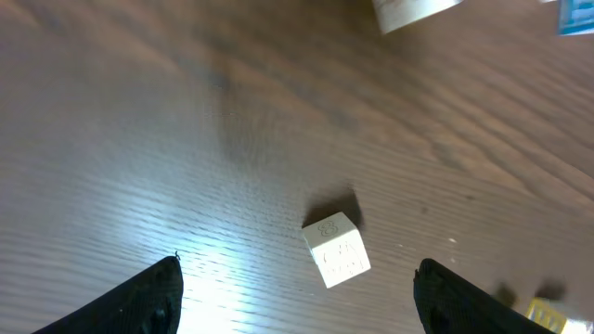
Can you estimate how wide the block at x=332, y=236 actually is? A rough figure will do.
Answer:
Close to 0.03 m.
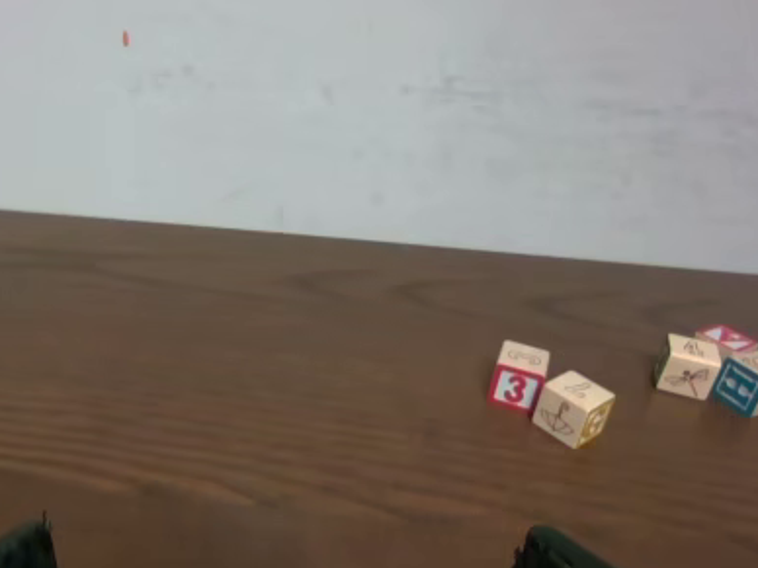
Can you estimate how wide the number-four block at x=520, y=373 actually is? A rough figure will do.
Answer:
Close to 0.03 m.
